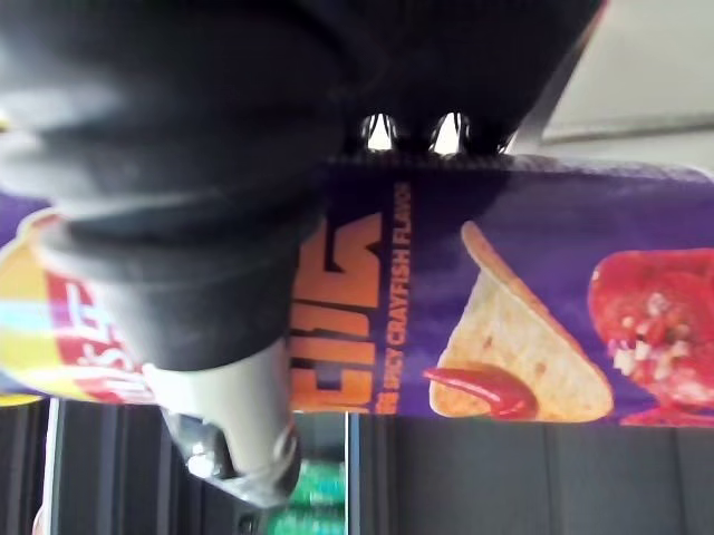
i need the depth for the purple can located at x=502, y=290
roughly 7.7 cm
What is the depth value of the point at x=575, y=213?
roughly 7.6 cm
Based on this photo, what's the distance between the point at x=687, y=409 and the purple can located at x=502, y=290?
roughly 5.9 cm
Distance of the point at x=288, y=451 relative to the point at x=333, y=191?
roughly 6.0 cm
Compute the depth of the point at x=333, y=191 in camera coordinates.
roughly 7.6 cm
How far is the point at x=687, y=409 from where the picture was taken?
roughly 8.3 cm
